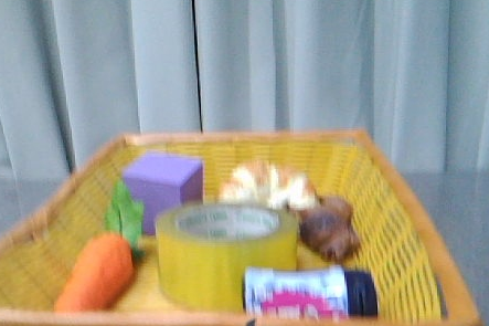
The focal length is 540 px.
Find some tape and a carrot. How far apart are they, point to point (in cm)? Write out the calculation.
Tape: at (208, 242), depth ≈ 37.6 cm
Carrot: at (103, 271), depth ≈ 39.8 cm
Offset in the image plane ≈ 8.0 cm
Depth offset = 39.8 - 37.6 = 2.2 cm
Total distance = sqrt(offset in the image plane^2 + depth offset^2) = sqrt(8.0^2 + 2.2^2) = 8.3 cm
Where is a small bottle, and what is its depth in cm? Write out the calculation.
Location: (336, 292)
Edges: (244, 292), (375, 292)
Size in the image = 375 - 244 = 131 px
True size ≈ 7.6 cm
Distance = focal length * true size / size in the image = 540 * 7.6 / 131 = 31.3 cm
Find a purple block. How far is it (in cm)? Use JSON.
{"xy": [161, 179], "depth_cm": 49.1}
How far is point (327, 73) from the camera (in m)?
0.728
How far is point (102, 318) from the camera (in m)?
0.269
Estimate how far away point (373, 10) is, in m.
0.707
